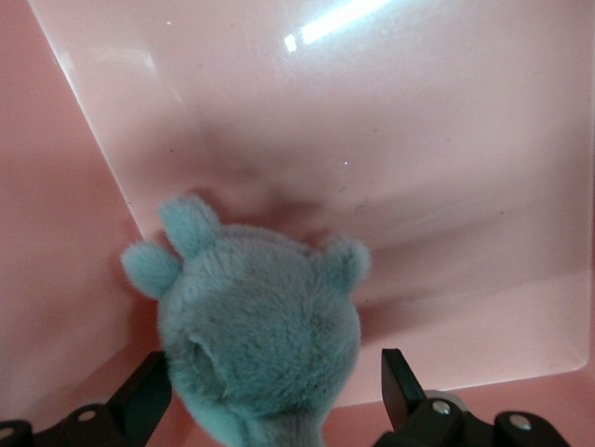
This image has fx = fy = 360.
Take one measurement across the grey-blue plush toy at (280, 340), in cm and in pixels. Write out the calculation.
Real size: about 8.3 cm
Endpoints: (158, 306), (355, 361)
Size in pixels = sqrt((355 - 158)^2 + (361 - 306)^2) = 205 px
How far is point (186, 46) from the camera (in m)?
0.152
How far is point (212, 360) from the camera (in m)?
0.131
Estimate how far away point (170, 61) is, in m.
0.155
